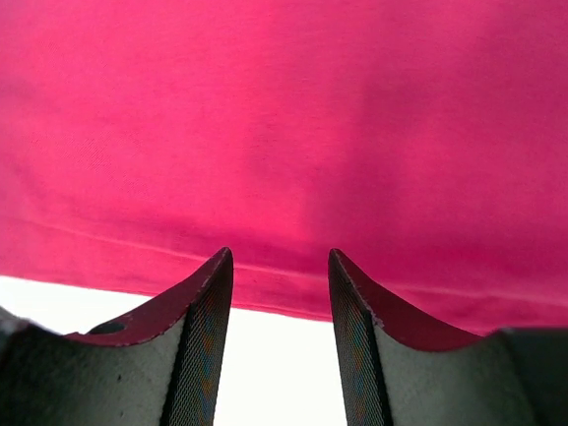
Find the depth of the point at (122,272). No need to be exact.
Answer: 29 cm
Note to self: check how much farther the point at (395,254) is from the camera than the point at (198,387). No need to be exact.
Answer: 11 cm
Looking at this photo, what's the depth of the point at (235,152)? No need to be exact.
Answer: 23 cm
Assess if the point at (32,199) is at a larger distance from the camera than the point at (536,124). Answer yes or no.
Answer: yes
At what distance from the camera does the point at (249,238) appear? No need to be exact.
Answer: 23 cm
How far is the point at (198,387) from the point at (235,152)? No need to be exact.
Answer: 16 cm
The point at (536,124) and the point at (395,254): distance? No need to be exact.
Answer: 9 cm
